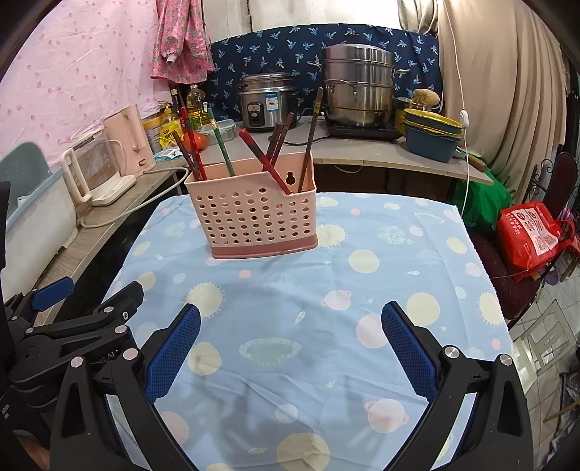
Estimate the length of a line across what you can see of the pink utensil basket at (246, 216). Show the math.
Actual size ≈ 16.0 cm
Edge pixels: (247, 159), (259, 257)
Size in the image = √((259 - 247)² + (257 - 159)²) = 99 px
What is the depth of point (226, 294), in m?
0.32
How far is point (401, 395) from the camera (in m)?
0.18
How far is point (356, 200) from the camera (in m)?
0.47
